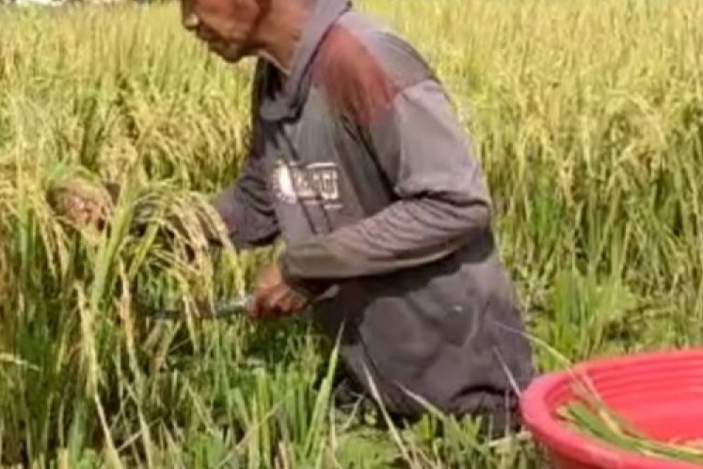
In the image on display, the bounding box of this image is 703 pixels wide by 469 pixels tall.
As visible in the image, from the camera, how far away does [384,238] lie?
259 cm

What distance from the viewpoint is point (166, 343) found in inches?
109

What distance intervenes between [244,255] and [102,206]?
119 cm

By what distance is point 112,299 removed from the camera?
2.50 m

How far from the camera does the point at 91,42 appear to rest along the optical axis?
5.74m

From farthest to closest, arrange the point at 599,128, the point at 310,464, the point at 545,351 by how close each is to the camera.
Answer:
1. the point at 599,128
2. the point at 545,351
3. the point at 310,464

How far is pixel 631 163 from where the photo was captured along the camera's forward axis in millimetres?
4238

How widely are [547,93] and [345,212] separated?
1994 mm

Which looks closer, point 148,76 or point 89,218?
point 89,218

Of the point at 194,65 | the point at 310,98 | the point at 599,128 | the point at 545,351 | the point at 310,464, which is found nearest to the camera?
the point at 310,464

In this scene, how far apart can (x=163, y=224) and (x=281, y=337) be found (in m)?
0.88

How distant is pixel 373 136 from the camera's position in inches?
103

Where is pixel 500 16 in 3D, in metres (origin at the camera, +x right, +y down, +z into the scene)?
(0.69, -1.01, 7.72)

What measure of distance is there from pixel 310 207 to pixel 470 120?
1.66 meters

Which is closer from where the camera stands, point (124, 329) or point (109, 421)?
point (124, 329)

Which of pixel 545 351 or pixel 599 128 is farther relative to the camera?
pixel 599 128

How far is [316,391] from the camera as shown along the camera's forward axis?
108 inches

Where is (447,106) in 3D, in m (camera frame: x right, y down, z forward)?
(0.15, -0.20, 2.60)

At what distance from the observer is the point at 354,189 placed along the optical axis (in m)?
2.75

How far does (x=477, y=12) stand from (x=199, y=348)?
5.37 metres

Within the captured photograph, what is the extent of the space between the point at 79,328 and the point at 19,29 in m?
4.08

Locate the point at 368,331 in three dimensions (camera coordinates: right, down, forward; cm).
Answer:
(3, 17, 283)

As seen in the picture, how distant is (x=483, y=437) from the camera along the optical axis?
9.12ft
